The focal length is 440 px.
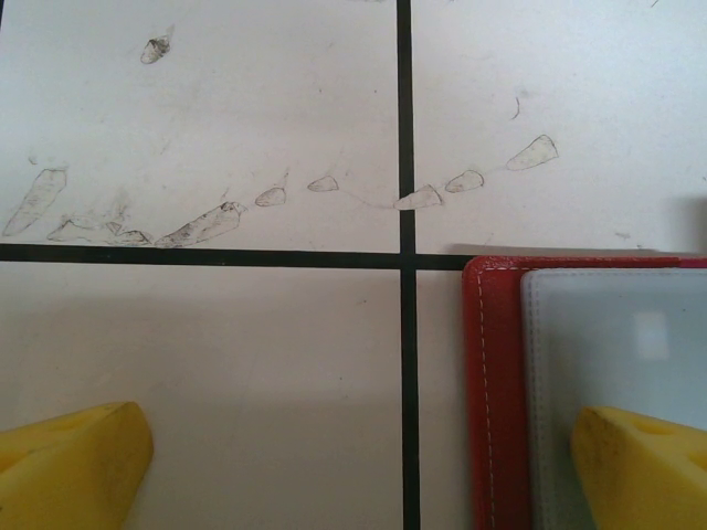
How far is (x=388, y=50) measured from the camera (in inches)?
4.49

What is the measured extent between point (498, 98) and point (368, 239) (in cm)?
5.3

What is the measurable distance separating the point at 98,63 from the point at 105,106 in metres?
0.01

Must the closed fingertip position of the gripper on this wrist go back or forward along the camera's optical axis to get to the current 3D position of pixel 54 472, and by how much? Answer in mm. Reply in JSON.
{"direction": "back", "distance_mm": 25}

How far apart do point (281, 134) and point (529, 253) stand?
6.9 cm

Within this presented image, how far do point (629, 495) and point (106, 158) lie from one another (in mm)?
127

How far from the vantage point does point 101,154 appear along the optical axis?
0.10 metres

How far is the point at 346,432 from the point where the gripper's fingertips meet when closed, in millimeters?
7

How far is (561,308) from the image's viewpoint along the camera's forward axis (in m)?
0.10

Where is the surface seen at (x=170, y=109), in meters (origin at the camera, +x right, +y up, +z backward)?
(-0.044, 0.038, -0.105)

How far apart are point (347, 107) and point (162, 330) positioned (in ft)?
0.23

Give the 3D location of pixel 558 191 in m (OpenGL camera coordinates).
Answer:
(0.054, 0.020, -0.114)

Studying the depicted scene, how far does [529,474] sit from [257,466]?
0.06 meters

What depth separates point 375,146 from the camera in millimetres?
110

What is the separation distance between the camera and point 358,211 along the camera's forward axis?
107 mm

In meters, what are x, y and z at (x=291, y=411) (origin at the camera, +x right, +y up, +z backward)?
(-0.014, -0.032, -0.098)

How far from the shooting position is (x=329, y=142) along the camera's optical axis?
10.9cm

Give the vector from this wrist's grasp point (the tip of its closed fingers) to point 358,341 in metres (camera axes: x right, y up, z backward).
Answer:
(0.000, 0.017, -0.009)

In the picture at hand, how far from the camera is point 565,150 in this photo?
0.382 feet

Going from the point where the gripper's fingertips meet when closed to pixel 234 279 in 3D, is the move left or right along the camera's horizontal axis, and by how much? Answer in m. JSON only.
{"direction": "left", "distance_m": 0.028}

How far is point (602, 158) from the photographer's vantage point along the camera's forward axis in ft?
0.39

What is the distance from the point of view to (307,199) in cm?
10.6
